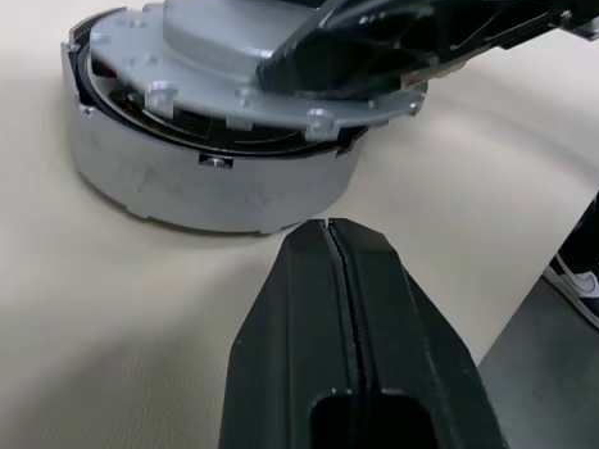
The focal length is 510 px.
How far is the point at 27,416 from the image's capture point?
0.09 meters

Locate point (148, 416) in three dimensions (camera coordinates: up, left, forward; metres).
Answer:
(-0.035, 0.028, 0.093)

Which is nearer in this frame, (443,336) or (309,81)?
(443,336)

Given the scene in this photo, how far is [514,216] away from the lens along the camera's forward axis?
6.79 inches

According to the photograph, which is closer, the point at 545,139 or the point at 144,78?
the point at 144,78

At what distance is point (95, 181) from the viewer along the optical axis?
12.4 cm

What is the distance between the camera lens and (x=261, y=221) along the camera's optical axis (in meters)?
0.13

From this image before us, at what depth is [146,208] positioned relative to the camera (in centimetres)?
12.2

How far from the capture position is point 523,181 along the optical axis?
0.19 meters

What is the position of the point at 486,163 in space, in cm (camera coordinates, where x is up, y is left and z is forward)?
(2.4, -7.2, 19.3)

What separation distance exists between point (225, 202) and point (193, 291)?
2.2cm

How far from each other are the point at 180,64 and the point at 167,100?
1.5cm

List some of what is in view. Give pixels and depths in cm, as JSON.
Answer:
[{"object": "flat silver lid", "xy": [221, 39], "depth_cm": 11.2}, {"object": "motor housing", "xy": [198, 172], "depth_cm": 11.2}]

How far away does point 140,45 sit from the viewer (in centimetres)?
12.0

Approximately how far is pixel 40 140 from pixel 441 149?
0.14 m

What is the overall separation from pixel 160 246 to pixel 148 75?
4.1 cm

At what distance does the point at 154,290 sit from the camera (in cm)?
11.2
